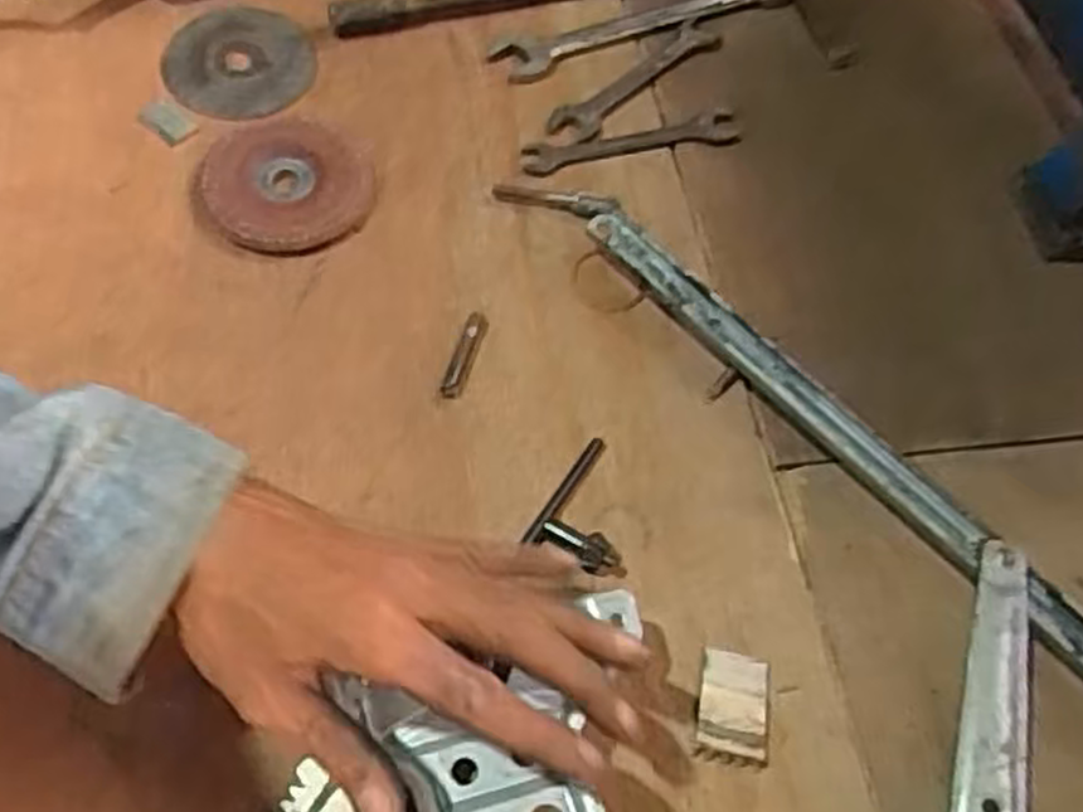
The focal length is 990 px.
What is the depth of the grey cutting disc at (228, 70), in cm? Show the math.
Opposite edges: (159, 63), (317, 63)
Physical size parallel to the image plane ≈ 9.0 cm
Size in the image = 317 − 159 = 158 px
Depth = focal length × physical size / size in the image = 990 × 9.0 / 158 = 56.4 cm
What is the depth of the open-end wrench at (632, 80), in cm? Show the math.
Opposite edges: (549, 138), (711, 31)
Physical size parallel to the image plane ≈ 11.1 cm
Size in the image = √((711 − 549)² + (138 − 31)²) = 194 px
Depth = focal length × physical size / size in the image = 990 × 11.1 / 194 = 56.6 cm
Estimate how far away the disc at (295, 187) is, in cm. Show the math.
Opposite edges: (192, 187), (376, 187)
Physical size parallel to the image plane ≈ 9.6 cm
Size in the image = 376 − 192 = 184 px
Depth = focal length × physical size / size in the image = 990 × 9.6 / 184 = 51.7 cm
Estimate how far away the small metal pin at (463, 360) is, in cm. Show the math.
Opposite edges: (481, 312), (446, 400)
Physical size parallel to the image plane ≈ 4.6 cm
Size in the image = √((481 − 446)² + (400 − 312)²) = 95 px
Depth = focal length × physical size / size in the image = 990 × 4.6 / 95 = 47.9 cm
